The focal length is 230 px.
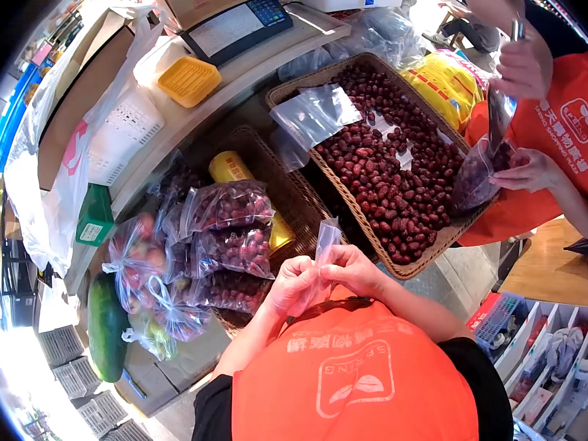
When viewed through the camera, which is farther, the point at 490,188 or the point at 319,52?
the point at 319,52

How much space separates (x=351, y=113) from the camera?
0.530m

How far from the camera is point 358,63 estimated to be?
1.864ft

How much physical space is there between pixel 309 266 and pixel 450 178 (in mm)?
451

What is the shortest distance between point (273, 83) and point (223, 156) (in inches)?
15.27

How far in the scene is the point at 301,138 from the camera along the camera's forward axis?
20.25 inches

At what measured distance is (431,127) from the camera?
510mm

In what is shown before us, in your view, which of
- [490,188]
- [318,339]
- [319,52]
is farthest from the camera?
[319,52]

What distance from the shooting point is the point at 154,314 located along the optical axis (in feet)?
1.707

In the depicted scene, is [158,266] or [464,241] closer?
[158,266]

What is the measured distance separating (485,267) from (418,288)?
0.554 meters

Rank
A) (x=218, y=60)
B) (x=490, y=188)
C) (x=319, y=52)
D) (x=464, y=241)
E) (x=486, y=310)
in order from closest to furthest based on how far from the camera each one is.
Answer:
(x=490, y=188) < (x=218, y=60) < (x=319, y=52) < (x=464, y=241) < (x=486, y=310)

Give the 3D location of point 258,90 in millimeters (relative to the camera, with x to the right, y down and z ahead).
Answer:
(-135, -475, 718)

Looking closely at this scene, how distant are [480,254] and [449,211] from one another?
43.63 inches

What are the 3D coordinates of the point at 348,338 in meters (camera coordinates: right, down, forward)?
(0.068, 0.148, 0.250)

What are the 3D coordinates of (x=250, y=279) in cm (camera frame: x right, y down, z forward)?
(-10.5, 13.9, 52.3)

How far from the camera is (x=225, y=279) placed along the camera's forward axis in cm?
50.3

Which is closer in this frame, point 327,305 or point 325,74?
point 327,305

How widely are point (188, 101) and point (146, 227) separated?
0.352 metres

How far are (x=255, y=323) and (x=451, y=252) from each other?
51.44 inches

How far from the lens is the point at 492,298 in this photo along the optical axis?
0.973m

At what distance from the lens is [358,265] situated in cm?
32.1

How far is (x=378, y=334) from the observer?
237 millimetres
